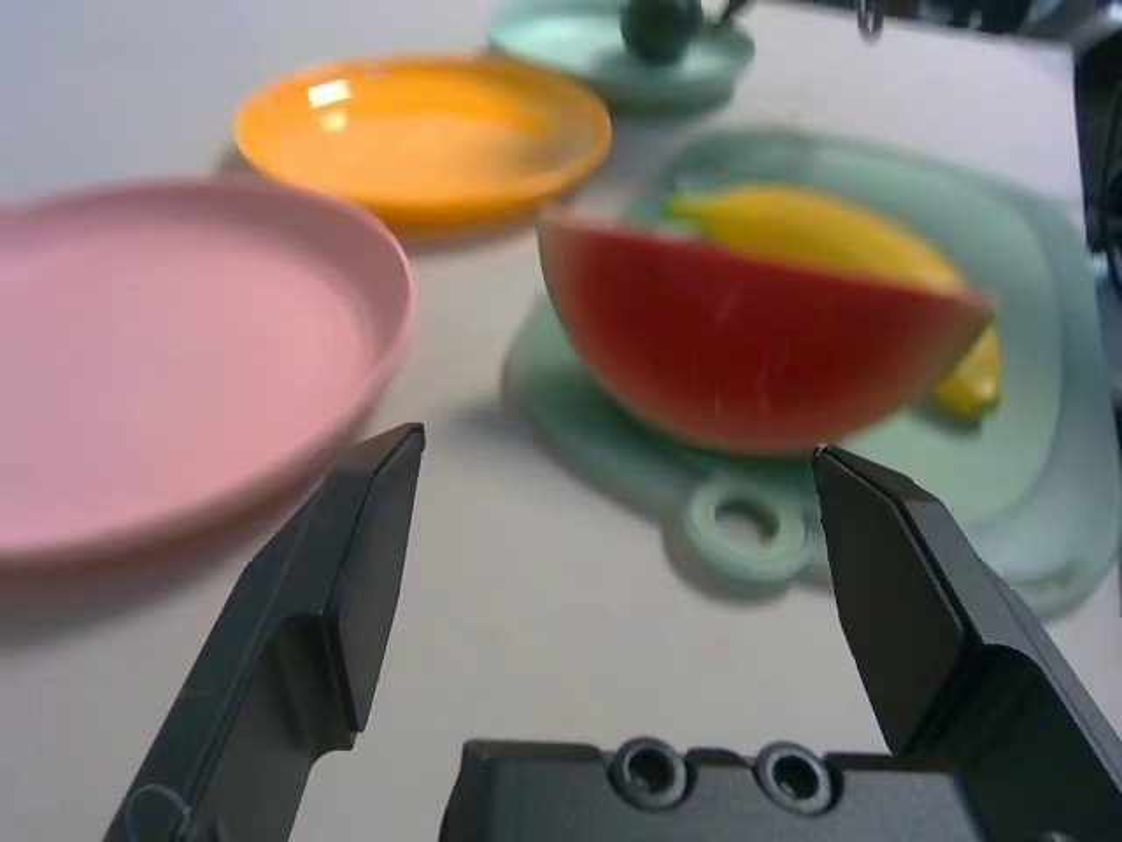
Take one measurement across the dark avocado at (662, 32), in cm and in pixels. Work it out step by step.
Physical size ≈ 5.6 cm
Edge pixels: (621, 32), (696, 32)
Apparent size = 696 - 621 = 75 px
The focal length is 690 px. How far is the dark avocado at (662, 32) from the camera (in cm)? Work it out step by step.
Distance from the camera = focal length · physical size / apparent size = 690 · 5.6 / 75 = 51.5 cm
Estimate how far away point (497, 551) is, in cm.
20.8
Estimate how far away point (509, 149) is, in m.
0.409
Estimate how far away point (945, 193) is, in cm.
38.6
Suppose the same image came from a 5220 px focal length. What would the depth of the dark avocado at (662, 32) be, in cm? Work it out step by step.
Distance from the camera = focal length · physical size / apparent size = 5220 · 5.6 / 75 = 389.8 cm
